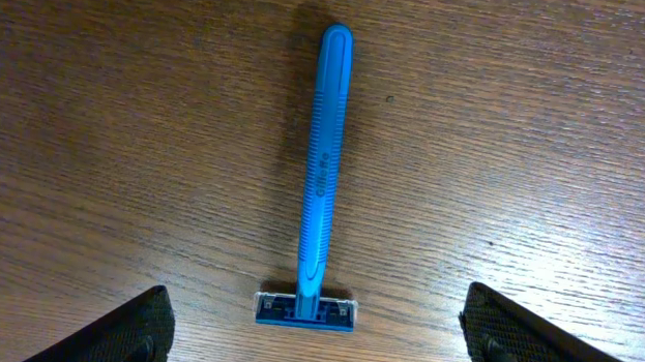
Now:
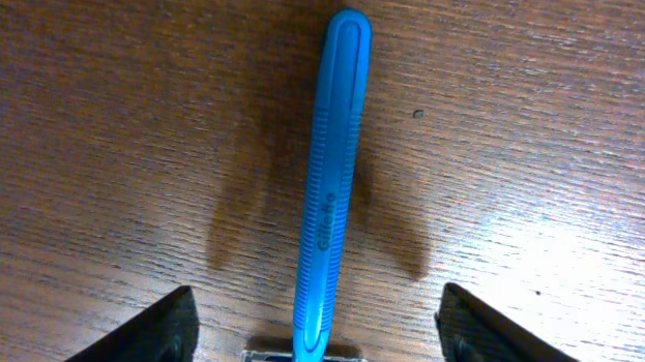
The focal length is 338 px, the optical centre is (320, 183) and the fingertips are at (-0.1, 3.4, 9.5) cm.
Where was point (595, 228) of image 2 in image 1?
[532, 189]
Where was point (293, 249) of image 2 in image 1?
[298, 205]
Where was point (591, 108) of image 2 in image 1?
[517, 94]
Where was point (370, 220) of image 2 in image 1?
[356, 182]
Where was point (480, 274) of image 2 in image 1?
[445, 227]
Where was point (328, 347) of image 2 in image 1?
[324, 285]
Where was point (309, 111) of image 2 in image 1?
[310, 97]
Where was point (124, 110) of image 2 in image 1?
[177, 96]
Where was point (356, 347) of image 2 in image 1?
[348, 290]
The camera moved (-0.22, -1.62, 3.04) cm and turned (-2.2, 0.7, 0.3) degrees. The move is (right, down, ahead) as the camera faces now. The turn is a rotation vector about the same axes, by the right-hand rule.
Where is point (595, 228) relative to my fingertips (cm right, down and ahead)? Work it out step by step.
Match in image 1: (532, 189)
Lens distortion: small
With the camera's turn undone = (532, 189) rotated by (2.2, -0.7, -0.3) degrees = (526, 175)
Parallax in x = 526 - 595 = -69 px
Pixels from centre = 526 - 320 = 206 px
Depth = (focal length · move right - pixels from centre · move ahead) / parallax = (338 · (-0.22) - 206 · 3.04) / (-69) = (-74.36 - 626.24) / (-69) = -700.6 / (-69) = 10.2 cm
Right of the camera ≈ 8.5 cm
Down from the camera ≈ 1.3 cm
From the fingertips = (right, down, depth) - fingertips = (8.5, 1.3, 10.2) - (-0.1, 3.4, 9.5) = (8.6, -2.1, 0.7) cm
Is that point where the fingertips would close? no
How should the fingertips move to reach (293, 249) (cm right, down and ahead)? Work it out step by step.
Match in image 1: (298, 205)
Lens distortion: small
With the camera's turn undone = (298, 205) rotated by (2.2, -0.7, -0.3) degrees = (294, 192)
Parallax in y = 192 - 249 = -57 px
Pixels from centre = 192 - 183 = 9 px
Depth = (focal length · move down - pixels from centre · move ahead) / parallax = (338 · (-1.62) - 9 · 3.04) / (-57) = (-547.56 - 27.36) / (-57) = -574.92 / (-57) = 10.1 cm
Right of the camera = (x - centre x) · depth / focal length = (293 - 320) · 10.1 / 338 = -0.8 cm
Down from the camera = (y - centre y) · depth / focal length = (249 - 183) · 10.1 / 338 = 2.0 cm
From the fingertips = (right, down, depth) - fingertips = (-0.8, 2.0, 10.1) - (-0.1, 3.4, 9.5) = (-0.7, -1.4, 0.6) cm
Is that point where the fingertips would close? maybe
